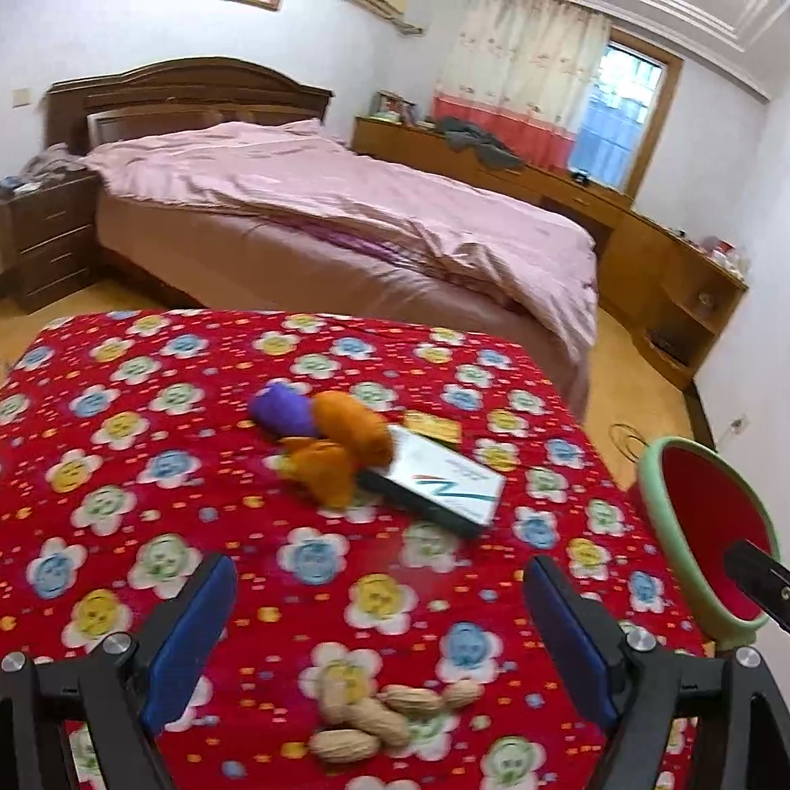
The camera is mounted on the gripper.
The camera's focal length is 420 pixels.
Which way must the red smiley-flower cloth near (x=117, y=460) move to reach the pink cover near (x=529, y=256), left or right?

right

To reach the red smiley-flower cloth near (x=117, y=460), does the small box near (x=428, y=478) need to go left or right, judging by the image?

left

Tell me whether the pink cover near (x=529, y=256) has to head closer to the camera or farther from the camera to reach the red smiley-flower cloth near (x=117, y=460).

closer

